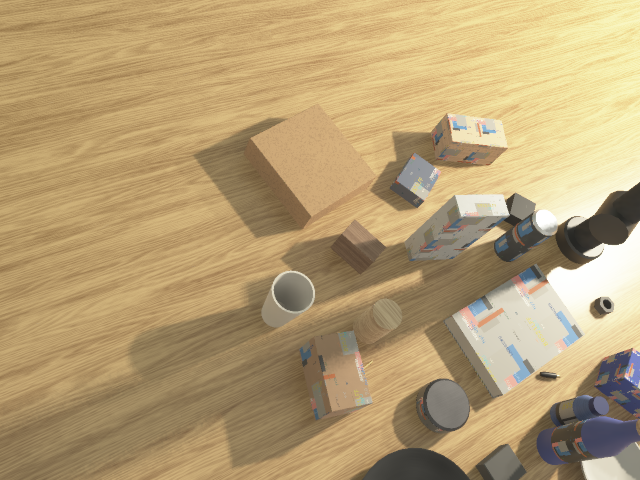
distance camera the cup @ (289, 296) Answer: I'd say 101.7 cm.
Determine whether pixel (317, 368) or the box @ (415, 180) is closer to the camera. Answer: Pixel (317, 368) is nearer.
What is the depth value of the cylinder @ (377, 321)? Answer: The camera is 98.9 cm from the cylinder @ (377, 321).
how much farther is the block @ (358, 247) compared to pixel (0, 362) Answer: Approximately 18.9 cm.
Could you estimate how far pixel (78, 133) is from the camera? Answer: Looks like 105.4 cm.
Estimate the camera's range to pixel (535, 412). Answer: It's roughly 111.4 cm from the lens.
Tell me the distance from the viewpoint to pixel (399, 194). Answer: Approximately 121.0 cm.
